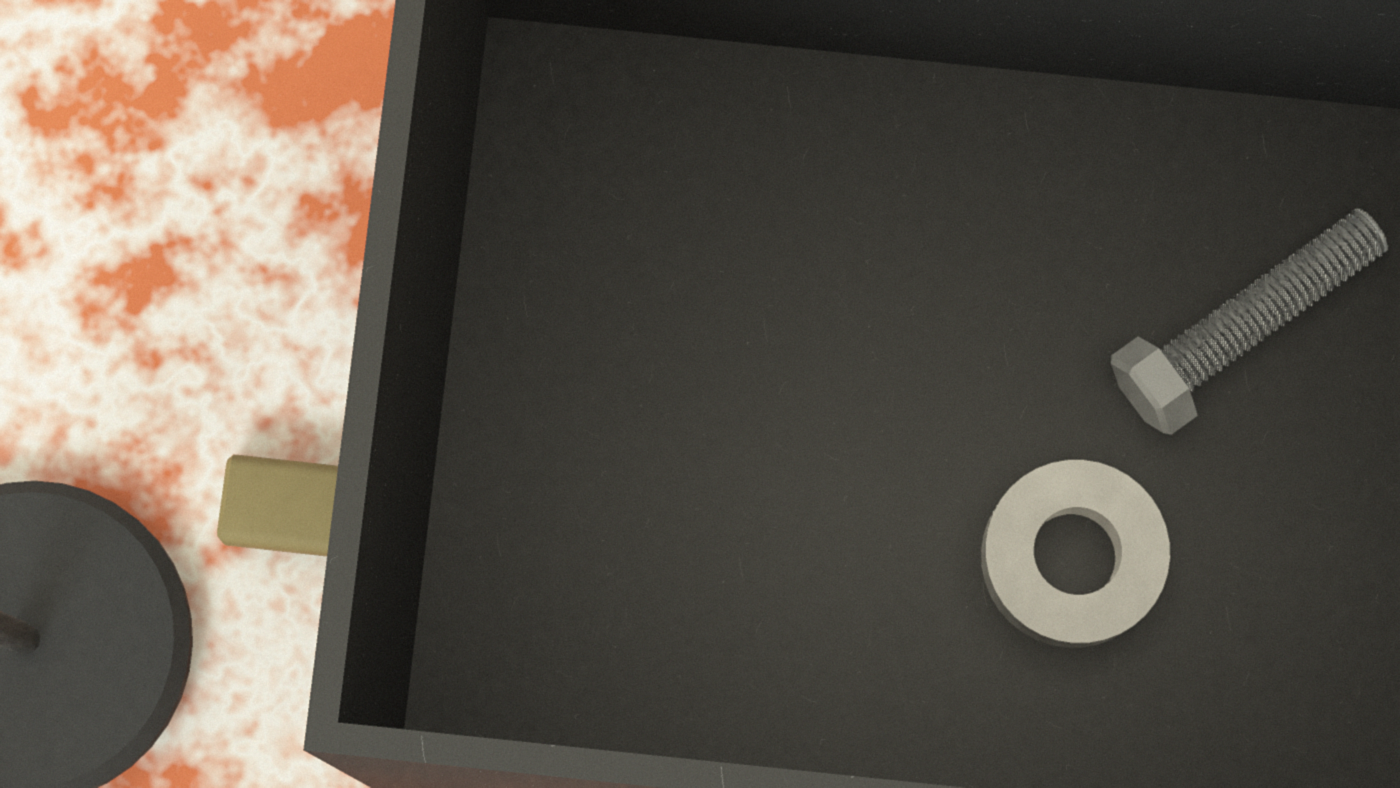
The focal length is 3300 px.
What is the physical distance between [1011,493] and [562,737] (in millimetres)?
185

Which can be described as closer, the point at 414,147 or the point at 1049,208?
the point at 414,147

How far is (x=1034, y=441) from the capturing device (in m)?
1.215

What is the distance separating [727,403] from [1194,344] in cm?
17.2

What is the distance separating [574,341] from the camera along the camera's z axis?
122.1cm

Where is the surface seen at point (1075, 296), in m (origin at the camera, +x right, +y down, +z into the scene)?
(0.139, -0.036, 1.224)

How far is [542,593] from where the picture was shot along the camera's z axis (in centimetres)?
120.5

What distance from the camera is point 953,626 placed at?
3.948 ft

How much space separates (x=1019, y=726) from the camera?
1.197 meters

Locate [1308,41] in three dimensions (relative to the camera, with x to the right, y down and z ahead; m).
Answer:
(0.215, -0.124, 1.164)

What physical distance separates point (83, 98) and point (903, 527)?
13.63 inches

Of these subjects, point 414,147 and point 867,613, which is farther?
point 867,613

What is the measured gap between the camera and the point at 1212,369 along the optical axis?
1.200 metres

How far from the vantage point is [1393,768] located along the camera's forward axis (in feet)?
3.922

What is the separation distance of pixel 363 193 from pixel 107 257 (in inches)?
3.85

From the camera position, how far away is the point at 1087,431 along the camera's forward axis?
1216mm

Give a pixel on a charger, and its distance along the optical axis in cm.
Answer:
(277,505), 119.4 cm
